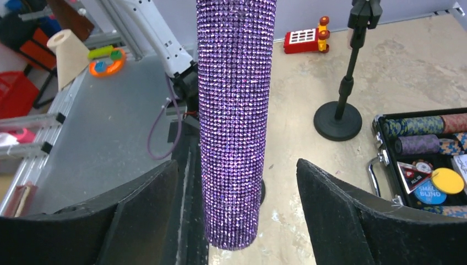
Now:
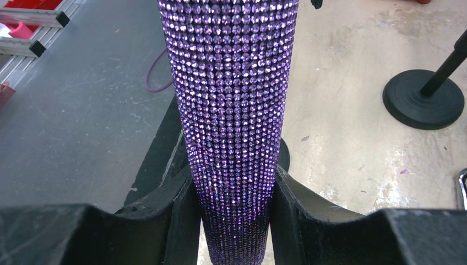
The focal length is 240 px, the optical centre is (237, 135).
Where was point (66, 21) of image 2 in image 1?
[63, 118]
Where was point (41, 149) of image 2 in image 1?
hidden
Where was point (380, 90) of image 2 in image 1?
[311, 120]
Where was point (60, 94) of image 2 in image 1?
[78, 180]
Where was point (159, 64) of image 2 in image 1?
[153, 137]
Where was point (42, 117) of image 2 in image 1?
[68, 202]
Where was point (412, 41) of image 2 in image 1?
[324, 81]
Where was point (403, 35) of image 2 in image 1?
[317, 77]
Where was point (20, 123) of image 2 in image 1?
[51, 211]
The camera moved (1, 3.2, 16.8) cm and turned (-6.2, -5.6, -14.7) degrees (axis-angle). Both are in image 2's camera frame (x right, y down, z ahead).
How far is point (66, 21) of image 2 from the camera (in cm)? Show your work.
Same point in image 1: (63, 118)
Lens distortion: small
Corrected for the turn = (63, 118) rotated by (6.2, 5.6, 14.7) degrees = (106, 54)
Disparity in x = 106 − 66 = 40 px
Pixels from centre = 106 − 237 = -131 px
Depth = (focal length × move right − pixels from centre × move ahead) / disparity = (240 × 1 − (-131) × 16.8) / 40 = (240 − (-2200.8)) / 40 = 2440.8 / 40 = 61.0 cm
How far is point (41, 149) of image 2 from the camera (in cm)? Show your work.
Same point in image 1: hidden, so can't triangulate
Depth by eye ≈ 44.3 cm
